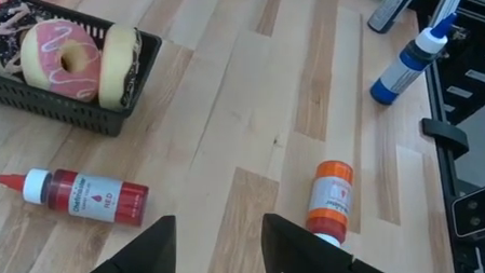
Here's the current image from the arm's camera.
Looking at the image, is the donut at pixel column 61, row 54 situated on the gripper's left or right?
Left, as far as I can tell.
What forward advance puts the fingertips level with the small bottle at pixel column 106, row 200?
Something like 15.3 centimetres.
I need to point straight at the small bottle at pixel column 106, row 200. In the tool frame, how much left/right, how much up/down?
To center the small bottle at pixel column 106, row 200 on the tool axis, the gripper moves 7.7 centimetres to the left and 6.2 centimetres down.
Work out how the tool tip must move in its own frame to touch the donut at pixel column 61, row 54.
The TCP reaches the donut at pixel column 61, row 54 after a tool-frame translation of 12.9 centimetres to the left, 4.4 centimetres up and 23.3 centimetres forward.
